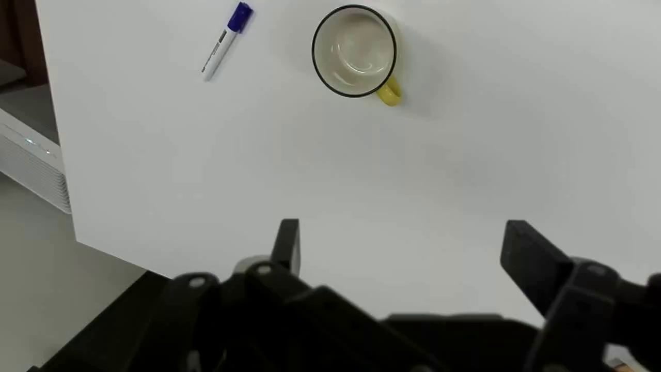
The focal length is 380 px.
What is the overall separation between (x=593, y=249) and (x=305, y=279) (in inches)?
18.15

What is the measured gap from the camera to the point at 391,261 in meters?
0.638

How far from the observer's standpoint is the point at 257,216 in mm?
675

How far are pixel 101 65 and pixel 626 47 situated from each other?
28.90 inches

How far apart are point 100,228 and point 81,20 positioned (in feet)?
1.378

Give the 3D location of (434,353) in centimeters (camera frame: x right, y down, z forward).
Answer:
(2.3, 3.7, 8.5)

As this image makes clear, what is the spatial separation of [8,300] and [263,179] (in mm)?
985

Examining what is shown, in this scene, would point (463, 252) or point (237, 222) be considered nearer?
point (463, 252)

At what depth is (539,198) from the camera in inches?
20.52

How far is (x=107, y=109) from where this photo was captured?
0.661 meters

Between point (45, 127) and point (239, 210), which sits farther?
point (45, 127)

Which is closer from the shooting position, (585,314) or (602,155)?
(585,314)

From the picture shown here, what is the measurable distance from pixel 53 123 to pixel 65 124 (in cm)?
54.8

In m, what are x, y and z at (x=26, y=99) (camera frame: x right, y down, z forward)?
(-0.939, -0.270, 1.164)

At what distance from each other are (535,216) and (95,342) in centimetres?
108.5

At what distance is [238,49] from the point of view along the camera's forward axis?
54.6 cm

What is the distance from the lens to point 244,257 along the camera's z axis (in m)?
0.730

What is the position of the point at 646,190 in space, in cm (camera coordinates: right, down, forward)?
(39.7, 0.3, 48.1)

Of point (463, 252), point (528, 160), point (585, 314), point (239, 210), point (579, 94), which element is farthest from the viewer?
point (239, 210)

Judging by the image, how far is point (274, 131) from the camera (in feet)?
1.933

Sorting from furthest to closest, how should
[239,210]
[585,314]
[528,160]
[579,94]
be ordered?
[239,210], [528,160], [579,94], [585,314]

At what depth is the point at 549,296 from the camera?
0.129 meters

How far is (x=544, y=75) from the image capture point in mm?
455
